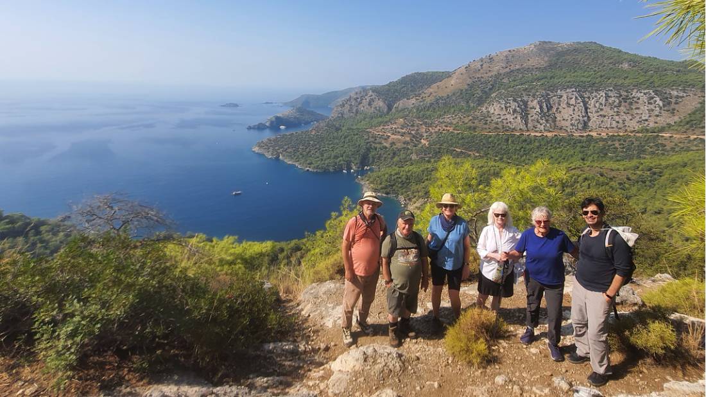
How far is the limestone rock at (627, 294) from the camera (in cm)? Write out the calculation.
Endpoints: (615, 299), (641, 299)
Real size ≈ 35.3 cm
Apparent size = 641 - 615 = 26 px
Focal length ≈ 310 px
Depth = focal length · real size / apparent size = 310 · 35.3 / 26 = 420.9 cm
